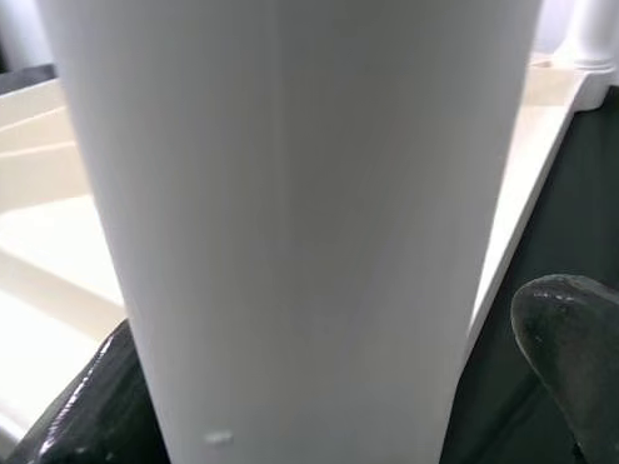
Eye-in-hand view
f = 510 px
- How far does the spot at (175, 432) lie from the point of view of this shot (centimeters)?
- It's roughly 6.2 cm from the lens.
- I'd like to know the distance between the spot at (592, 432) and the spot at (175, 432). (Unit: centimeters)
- Roughly 5.8 cm in a straight line.
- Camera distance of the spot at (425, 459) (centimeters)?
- About 6.9 cm from the camera.
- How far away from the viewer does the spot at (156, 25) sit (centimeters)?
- 4.5 cm, roughly.
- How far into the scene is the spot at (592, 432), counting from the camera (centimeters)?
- 7.0 cm.
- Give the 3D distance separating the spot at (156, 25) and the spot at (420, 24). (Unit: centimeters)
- Roughly 2.3 cm.
